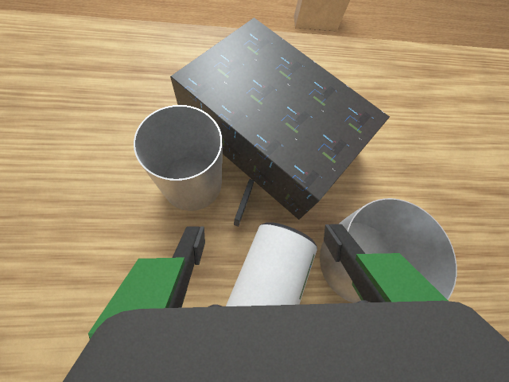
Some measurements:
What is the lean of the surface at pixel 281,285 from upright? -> 82°
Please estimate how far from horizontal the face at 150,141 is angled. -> 89°
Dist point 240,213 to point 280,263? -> 8.5 centimetres
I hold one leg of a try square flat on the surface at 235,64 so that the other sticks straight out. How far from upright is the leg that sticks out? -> 0°
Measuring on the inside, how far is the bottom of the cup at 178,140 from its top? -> 10.9 centimetres
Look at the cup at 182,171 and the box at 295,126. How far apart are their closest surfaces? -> 1.9 centimetres
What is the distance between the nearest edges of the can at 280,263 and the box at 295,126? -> 3.5 centimetres
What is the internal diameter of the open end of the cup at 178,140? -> 8.4 centimetres
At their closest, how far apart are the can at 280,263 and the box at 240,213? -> 2.5 centimetres
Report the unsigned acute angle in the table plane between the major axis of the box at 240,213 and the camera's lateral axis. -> 72°
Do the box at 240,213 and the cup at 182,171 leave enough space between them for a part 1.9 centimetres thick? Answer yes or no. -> Yes
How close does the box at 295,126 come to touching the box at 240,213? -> 1.1 centimetres
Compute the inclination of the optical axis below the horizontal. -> 69°
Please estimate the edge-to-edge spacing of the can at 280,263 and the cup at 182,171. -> 7.1 centimetres
